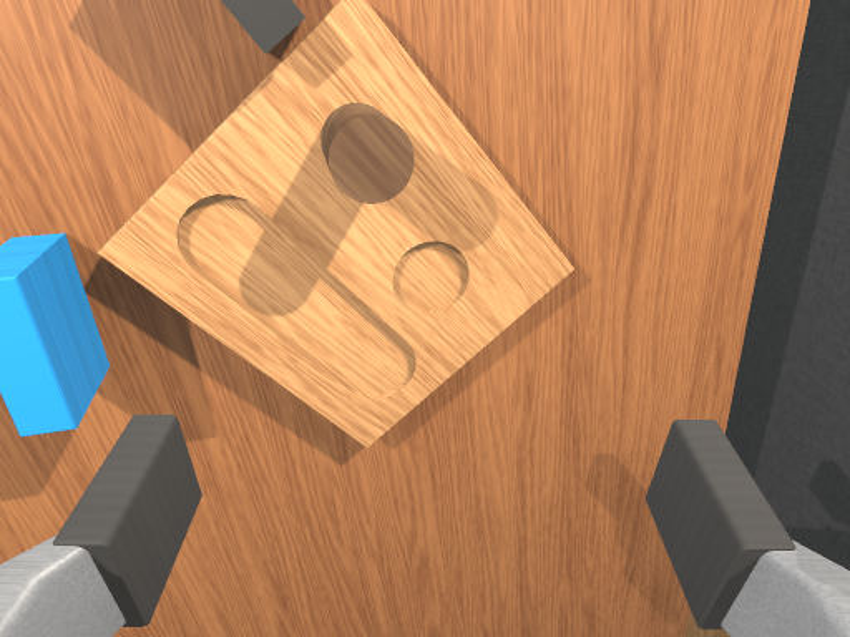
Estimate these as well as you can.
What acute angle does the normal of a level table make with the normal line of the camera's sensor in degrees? 30°.
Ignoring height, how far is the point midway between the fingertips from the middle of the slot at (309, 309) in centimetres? 5.1 cm.
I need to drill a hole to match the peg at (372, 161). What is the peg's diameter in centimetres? 3.4 cm.
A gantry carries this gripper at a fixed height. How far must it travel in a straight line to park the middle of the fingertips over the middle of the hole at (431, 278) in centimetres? 5.7 cm.
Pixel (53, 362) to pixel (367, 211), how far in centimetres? 15.3 cm.
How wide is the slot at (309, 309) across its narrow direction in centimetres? 4.4 cm.
